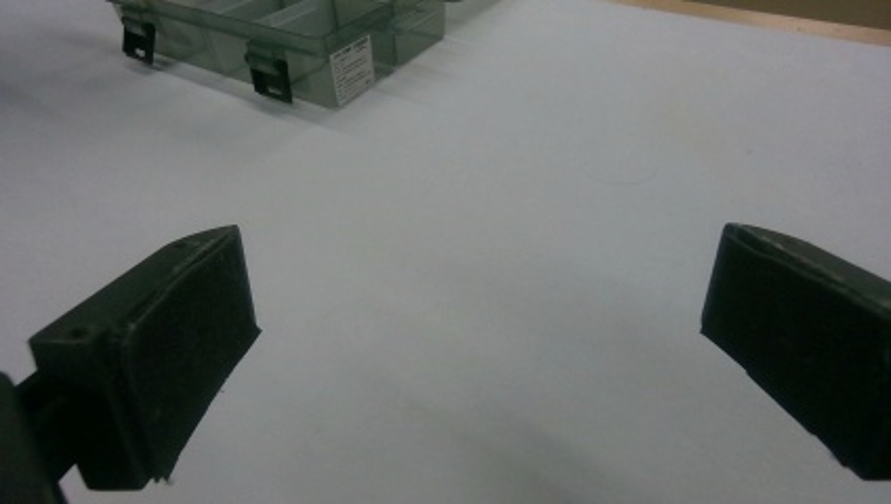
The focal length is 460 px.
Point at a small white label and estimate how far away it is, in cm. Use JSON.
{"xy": [351, 59], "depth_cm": 25.6}
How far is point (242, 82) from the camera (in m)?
0.292
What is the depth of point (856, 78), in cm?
27.6
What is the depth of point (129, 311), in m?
0.058
